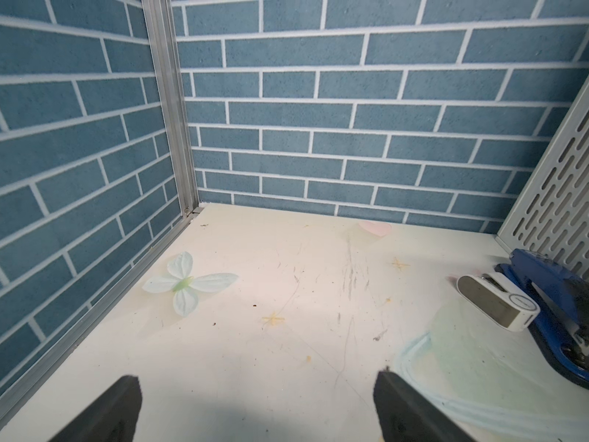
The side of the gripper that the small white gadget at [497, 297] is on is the right.
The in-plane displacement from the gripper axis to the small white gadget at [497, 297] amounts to 25.0 centimeters to the right and 8.2 centimeters down.
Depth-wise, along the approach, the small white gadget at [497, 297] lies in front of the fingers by 14.0 centimeters.
